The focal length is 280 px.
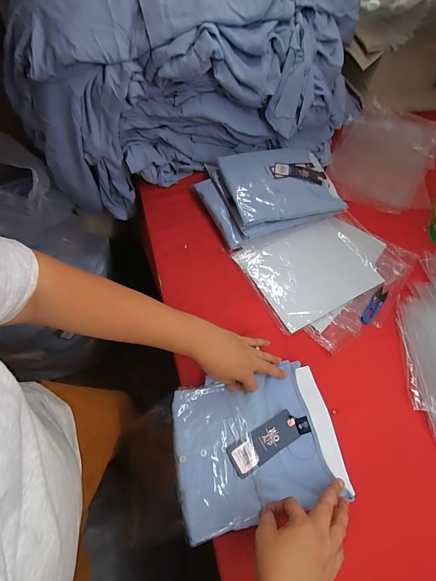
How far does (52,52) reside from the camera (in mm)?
516

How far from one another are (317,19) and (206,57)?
298 millimetres

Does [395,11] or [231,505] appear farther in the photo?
[395,11]

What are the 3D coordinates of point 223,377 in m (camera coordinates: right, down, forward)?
(0.009, 0.136, 0.443)

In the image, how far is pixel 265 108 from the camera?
677mm

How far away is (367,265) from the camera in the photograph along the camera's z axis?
647mm

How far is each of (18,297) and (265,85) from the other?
63.3 centimetres

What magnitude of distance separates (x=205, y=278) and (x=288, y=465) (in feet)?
1.274

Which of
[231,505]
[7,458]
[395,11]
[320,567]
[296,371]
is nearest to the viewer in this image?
[7,458]

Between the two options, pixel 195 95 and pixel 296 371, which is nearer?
pixel 296 371

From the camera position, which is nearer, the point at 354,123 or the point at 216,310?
the point at 216,310

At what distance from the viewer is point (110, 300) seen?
0.342 m

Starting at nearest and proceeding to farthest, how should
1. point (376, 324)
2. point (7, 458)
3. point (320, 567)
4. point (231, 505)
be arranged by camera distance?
1. point (7, 458)
2. point (320, 567)
3. point (231, 505)
4. point (376, 324)

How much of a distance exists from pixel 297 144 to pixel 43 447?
0.830 metres

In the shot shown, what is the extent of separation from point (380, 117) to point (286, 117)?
0.443 m

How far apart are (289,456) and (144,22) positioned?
823 mm

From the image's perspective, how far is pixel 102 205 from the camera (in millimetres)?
799

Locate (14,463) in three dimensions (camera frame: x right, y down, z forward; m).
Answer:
(-0.161, 0.137, 0.223)

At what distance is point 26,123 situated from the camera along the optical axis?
2.308 ft

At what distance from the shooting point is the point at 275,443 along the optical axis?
451 mm

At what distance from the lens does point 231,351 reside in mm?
430

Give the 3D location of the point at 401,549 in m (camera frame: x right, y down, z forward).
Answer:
(0.280, 0.395, 0.429)

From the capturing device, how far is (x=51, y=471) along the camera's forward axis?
0.995ft
